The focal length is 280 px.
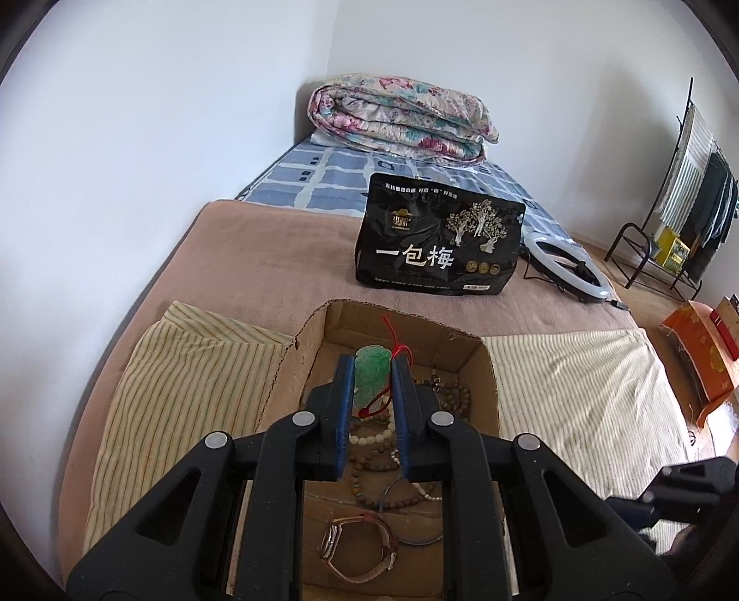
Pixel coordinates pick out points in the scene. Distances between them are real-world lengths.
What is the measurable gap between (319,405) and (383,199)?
29.6 centimetres

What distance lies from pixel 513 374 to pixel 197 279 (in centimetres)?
43.1

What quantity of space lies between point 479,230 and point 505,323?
141mm

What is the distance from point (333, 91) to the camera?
0.82m

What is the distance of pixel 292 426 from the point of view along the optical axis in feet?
0.24

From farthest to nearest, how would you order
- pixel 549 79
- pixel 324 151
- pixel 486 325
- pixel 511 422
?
pixel 549 79
pixel 324 151
pixel 486 325
pixel 511 422

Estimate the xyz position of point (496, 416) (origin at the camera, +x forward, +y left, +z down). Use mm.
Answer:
(204, -105, 103)

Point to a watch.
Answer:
(358,553)

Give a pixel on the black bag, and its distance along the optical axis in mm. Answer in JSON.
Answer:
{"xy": [439, 236], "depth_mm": 375}

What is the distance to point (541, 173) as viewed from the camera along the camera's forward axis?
1.46 metres

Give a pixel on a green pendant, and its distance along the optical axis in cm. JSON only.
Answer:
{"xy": [372, 377], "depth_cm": 12.9}

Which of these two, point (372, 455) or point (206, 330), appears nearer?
point (372, 455)

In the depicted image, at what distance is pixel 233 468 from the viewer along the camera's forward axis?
61 millimetres

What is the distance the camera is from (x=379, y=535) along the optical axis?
161 mm

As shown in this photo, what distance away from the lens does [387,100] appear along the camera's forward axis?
2.821 feet

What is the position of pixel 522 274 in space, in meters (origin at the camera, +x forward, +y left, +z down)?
(0.502, -0.298, -0.033)

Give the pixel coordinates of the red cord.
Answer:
(393,338)

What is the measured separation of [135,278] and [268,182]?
0.45 meters

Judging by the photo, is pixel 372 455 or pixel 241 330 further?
pixel 241 330

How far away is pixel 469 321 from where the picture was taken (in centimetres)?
37.7

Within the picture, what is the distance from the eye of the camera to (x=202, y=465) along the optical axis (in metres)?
0.05
